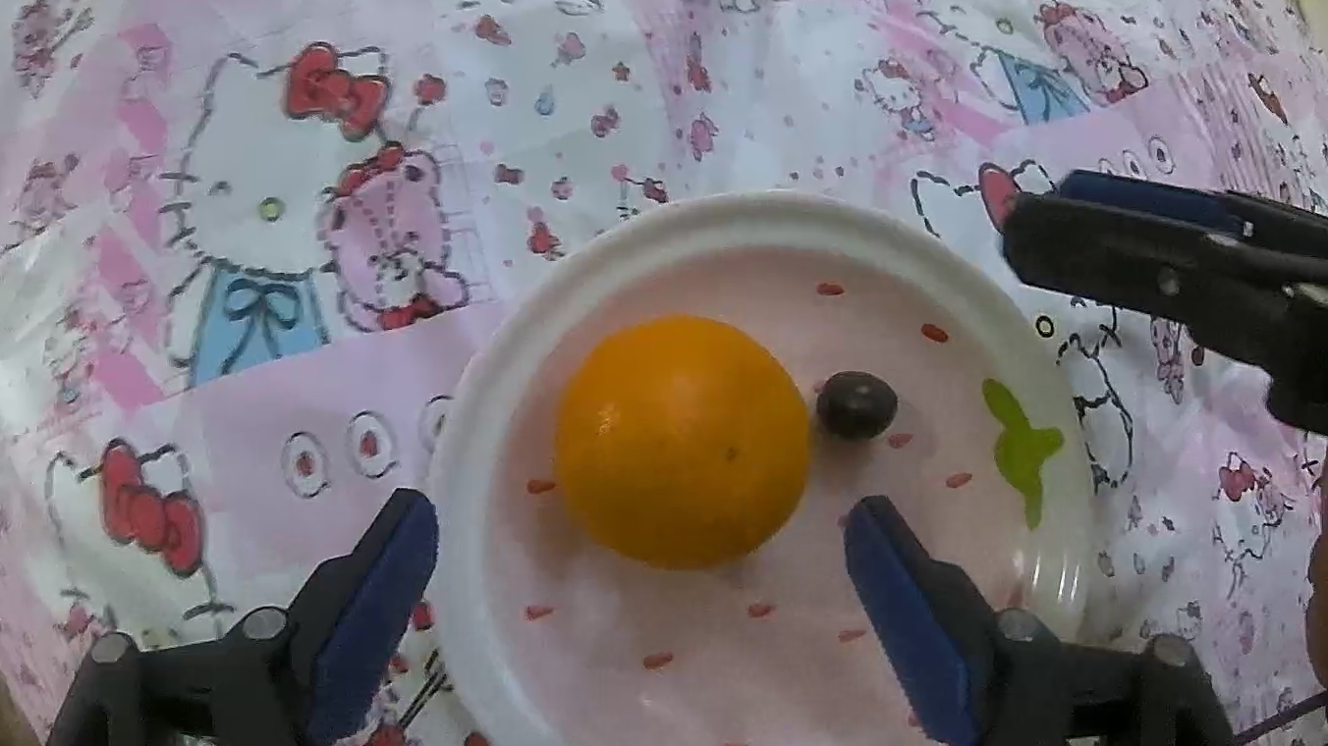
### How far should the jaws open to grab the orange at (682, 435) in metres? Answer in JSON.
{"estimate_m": 0.06}

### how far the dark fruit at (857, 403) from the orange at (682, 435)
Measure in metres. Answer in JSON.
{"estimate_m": 0.07}

